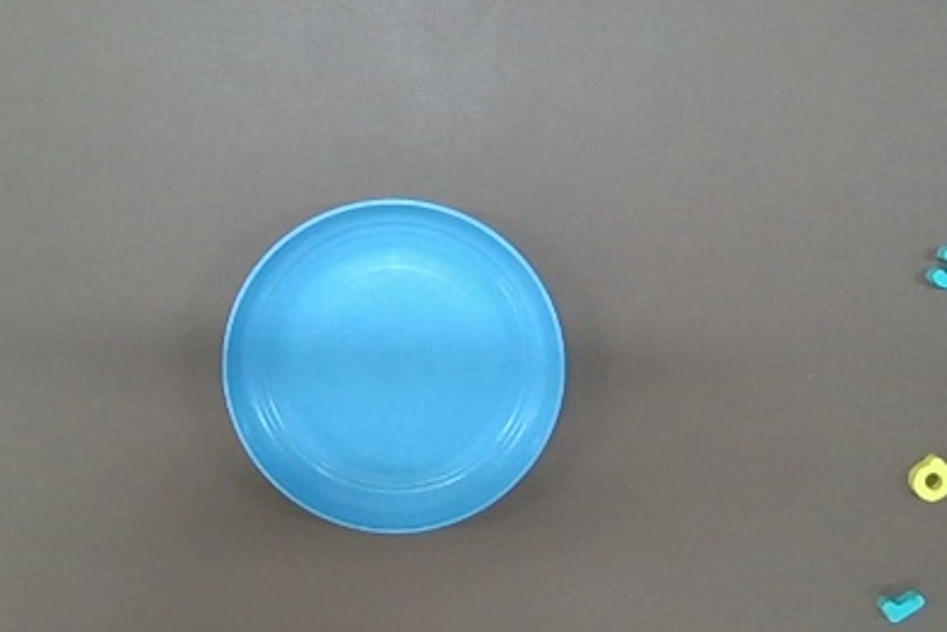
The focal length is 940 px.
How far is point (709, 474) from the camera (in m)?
0.582
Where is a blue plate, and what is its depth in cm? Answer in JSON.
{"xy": [393, 334], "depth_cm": 55.7}
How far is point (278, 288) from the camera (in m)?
0.543
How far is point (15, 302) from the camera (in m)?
0.555
